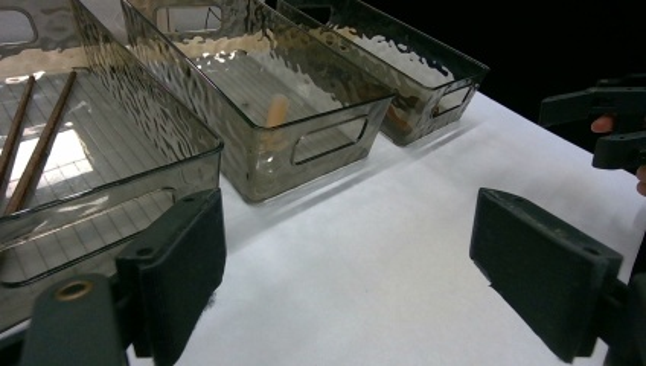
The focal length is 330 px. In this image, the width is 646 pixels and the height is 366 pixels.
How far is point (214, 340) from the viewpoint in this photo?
0.190 meters

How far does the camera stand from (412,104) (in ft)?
1.154

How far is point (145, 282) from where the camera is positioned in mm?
63

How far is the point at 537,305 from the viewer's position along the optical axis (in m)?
0.069

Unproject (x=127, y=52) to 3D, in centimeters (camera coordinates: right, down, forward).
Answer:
(-15.1, -10.1, 25.4)

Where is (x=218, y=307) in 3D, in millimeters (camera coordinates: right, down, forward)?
(-65, 77, 205)

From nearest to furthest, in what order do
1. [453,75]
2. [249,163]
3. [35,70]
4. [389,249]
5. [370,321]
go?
[370,321] < [249,163] < [389,249] < [35,70] < [453,75]

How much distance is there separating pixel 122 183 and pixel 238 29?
13.64 inches

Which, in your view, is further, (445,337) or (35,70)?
(35,70)

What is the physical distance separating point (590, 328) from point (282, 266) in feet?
0.640

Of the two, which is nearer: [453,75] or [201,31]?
[201,31]

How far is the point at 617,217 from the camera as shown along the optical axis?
0.377 metres

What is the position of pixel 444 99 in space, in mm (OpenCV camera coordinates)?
(139, -96, 379)

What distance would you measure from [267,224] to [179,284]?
18.9 centimetres

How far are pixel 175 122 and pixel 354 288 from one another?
17.4 centimetres

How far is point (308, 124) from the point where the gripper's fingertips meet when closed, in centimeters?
13.9

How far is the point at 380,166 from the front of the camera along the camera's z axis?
0.348 meters

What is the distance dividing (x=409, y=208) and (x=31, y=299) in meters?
0.273

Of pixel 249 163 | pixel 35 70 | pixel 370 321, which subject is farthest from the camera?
pixel 35 70

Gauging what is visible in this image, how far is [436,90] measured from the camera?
1.109 ft

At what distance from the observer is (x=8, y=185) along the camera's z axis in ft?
0.749

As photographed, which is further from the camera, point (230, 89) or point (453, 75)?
point (453, 75)

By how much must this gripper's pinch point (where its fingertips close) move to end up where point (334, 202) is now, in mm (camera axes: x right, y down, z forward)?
(1, 9, 180)

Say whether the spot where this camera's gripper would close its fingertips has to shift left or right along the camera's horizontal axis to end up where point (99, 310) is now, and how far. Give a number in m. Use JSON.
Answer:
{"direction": "left", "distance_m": 0.048}

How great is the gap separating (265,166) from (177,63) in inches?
4.91

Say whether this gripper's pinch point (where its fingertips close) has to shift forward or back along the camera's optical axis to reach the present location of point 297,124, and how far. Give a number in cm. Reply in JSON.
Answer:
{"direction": "forward", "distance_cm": 12.0}

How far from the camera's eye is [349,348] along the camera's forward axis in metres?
0.205
